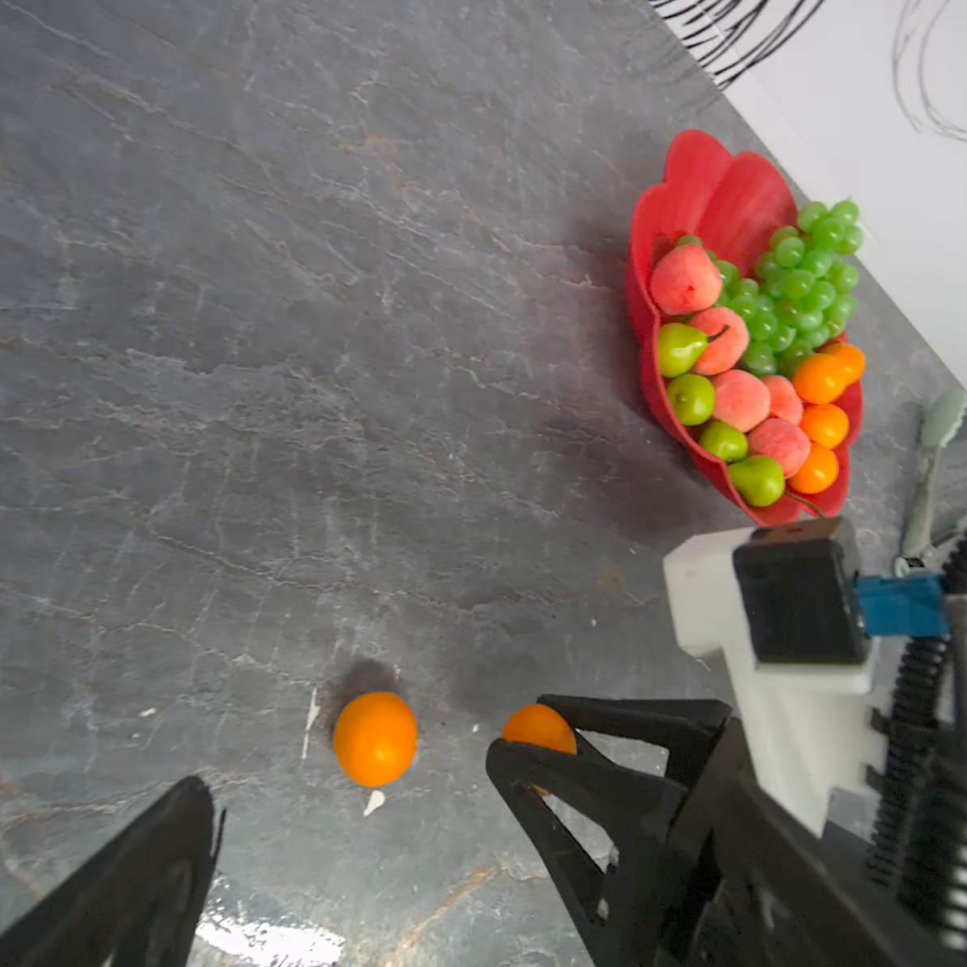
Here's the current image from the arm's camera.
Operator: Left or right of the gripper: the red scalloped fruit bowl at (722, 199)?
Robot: right
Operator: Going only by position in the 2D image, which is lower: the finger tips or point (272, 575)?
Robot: the finger tips
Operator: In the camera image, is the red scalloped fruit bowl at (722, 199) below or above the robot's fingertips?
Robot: above
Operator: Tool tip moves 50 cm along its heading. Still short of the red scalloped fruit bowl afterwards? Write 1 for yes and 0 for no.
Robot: 0
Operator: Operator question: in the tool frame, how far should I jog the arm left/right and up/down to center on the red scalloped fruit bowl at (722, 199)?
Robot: right: 18.6 cm / up: 8.7 cm
